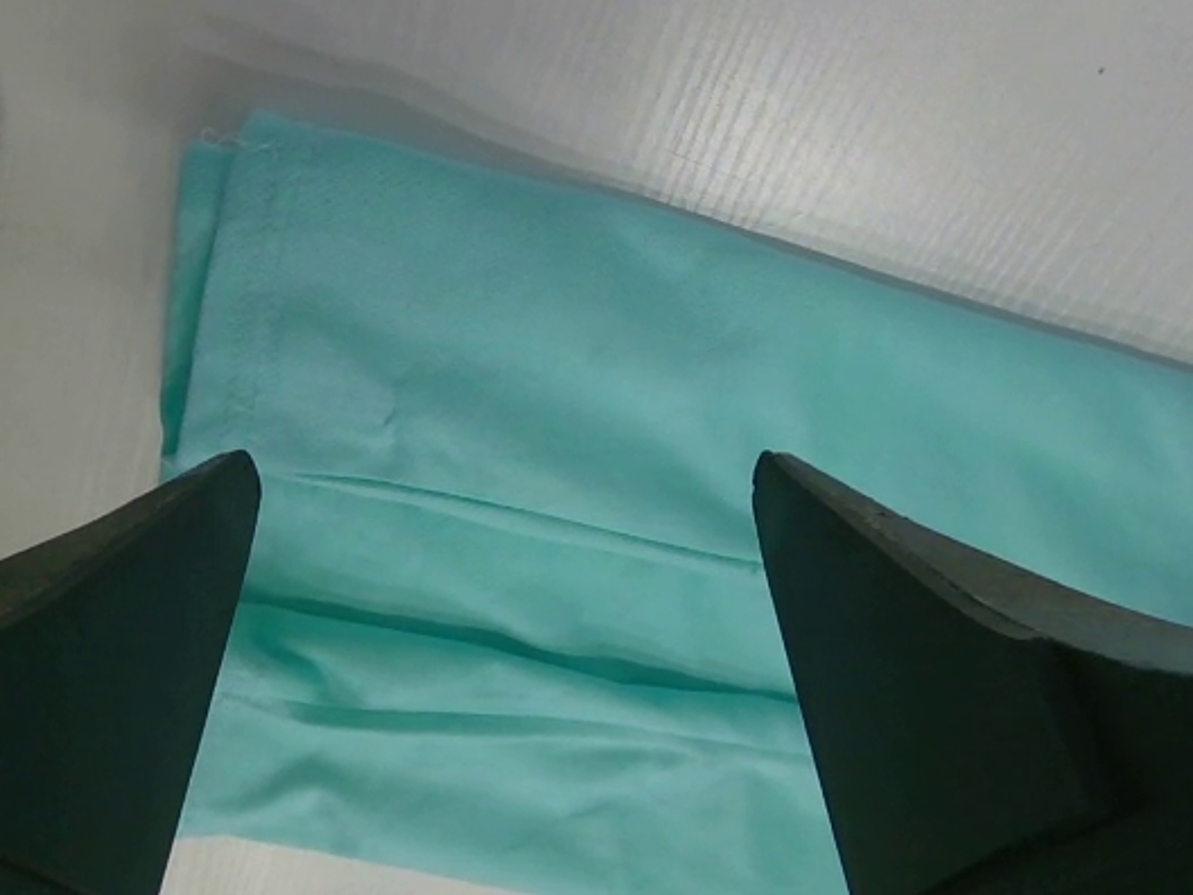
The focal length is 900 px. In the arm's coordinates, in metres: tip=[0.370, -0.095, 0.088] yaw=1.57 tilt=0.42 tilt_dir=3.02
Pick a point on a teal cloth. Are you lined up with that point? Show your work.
Teal cloth: at (502, 392)
Spot straight below the gripper: (484, 303)
Error right in the image ≈ 0.003 m
Error up in the image ≈ -0.022 m
Image right, in the arm's axes = (cos(yaw), sin(yaw)) = (cos(1.57), sin(1.57)) = (0.001, 1.000)
Image up, in the arm's axes = (-sin(yaw), cos(yaw)) = (-1.000, 0.001)
Move = error right · image right + error up · image up = 0.003 · (0.001, 1.000) + (-0.022) · (-1.000, 0.001) = (0.022, 0.003) m
Goal = tip + move = (0.370, -0.095) + (0.022, 0.003) = (0.392, -0.092) m
Distance to move = √(0.022² + 0.003²) = 0.022 m
Lined up (within 0.02 m)? 0.022 ≥ 0.02, so no
